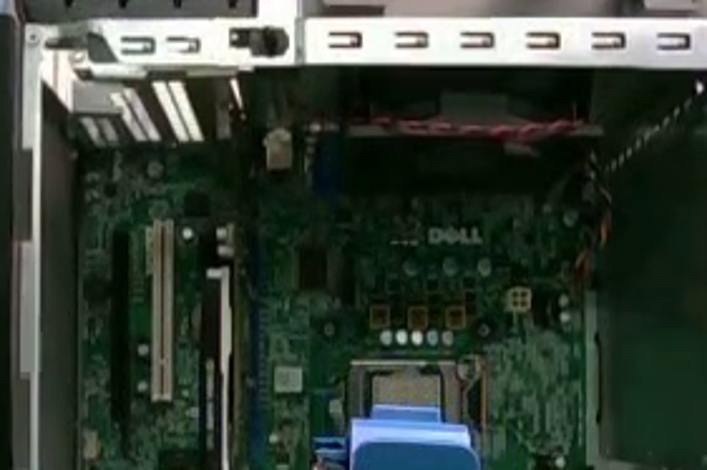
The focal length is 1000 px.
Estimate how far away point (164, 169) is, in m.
0.48
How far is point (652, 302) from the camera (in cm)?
41.3
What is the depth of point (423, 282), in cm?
48.1
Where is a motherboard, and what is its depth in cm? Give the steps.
Location: (275, 295)
Edge pixels: (83, 393), (586, 400)
Size in pixels = √((586 − 83)² + (400 − 393)²) = 503 px
Actual size ≈ 24.2 cm
Distance = focal length × actual size ÷ size in pixels = 1000 × 24.2 ÷ 503 = 48.1 cm
